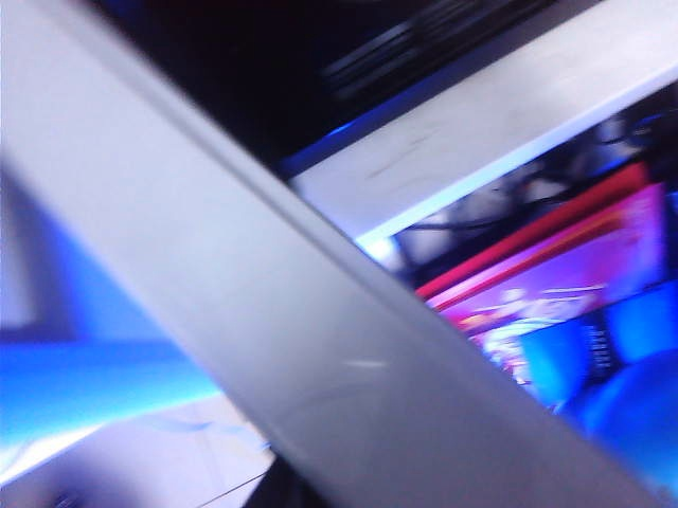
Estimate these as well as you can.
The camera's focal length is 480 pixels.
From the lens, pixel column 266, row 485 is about 8 centimeters away.
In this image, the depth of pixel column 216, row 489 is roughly 110 centimeters.
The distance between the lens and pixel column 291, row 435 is 8 centimeters.
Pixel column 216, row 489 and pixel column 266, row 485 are 117 centimeters apart.
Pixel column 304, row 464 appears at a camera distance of 8 centimeters.
